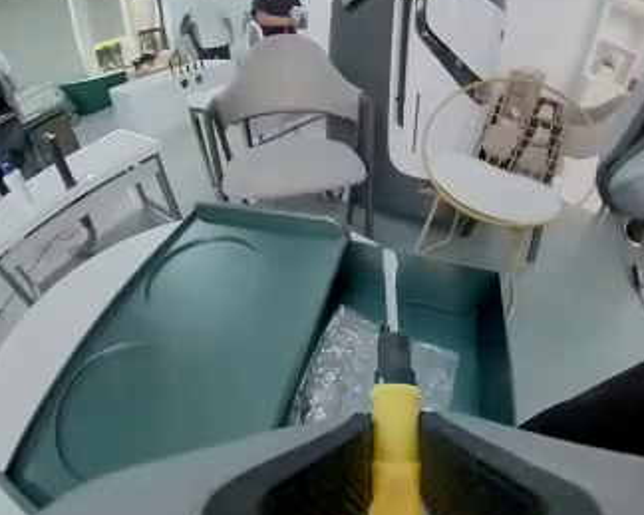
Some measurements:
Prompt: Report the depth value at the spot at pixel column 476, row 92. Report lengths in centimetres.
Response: 95.4 centimetres

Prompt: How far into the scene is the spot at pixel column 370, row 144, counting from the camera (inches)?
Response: 37.5 inches

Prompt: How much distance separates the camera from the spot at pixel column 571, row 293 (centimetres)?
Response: 107.7 centimetres

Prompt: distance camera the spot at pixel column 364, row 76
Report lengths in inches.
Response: 45.1 inches

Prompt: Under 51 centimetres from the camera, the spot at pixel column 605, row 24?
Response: no

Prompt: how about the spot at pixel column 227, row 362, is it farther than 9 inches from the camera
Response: no

